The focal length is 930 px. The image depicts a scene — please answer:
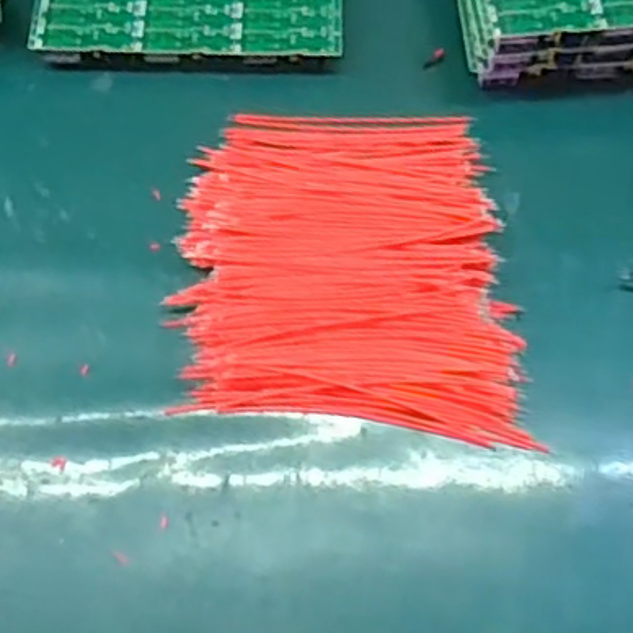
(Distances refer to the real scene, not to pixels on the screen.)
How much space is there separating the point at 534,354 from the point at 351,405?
0.069 metres

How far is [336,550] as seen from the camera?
0.310 meters

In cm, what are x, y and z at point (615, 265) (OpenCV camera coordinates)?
(11.0, -1.9, 34.7)

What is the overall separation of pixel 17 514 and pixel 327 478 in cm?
10.4

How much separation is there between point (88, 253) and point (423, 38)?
0.165 m

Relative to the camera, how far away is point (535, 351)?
0.337 meters

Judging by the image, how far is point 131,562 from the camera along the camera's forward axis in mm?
307

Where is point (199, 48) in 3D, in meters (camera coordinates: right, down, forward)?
(-0.047, -0.109, 0.366)

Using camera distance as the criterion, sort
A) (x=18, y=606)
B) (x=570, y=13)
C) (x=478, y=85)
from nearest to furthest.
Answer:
(x=18, y=606), (x=570, y=13), (x=478, y=85)

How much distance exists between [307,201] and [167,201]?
0.183ft

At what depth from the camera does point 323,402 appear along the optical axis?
1.056 ft

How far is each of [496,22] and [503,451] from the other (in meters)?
0.157

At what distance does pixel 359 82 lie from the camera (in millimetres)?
377

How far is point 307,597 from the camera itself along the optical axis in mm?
304

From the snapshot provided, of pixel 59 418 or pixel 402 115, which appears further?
pixel 402 115

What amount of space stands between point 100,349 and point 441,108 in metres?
0.166

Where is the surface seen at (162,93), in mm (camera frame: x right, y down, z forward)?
(-63, -91, 370)

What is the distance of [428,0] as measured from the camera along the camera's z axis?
1.276 ft

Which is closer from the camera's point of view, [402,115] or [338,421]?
[338,421]

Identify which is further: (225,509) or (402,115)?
(402,115)

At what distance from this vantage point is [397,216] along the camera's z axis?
34.0 cm

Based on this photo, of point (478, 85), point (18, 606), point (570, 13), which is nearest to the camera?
point (18, 606)

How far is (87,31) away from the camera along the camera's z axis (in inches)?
14.39
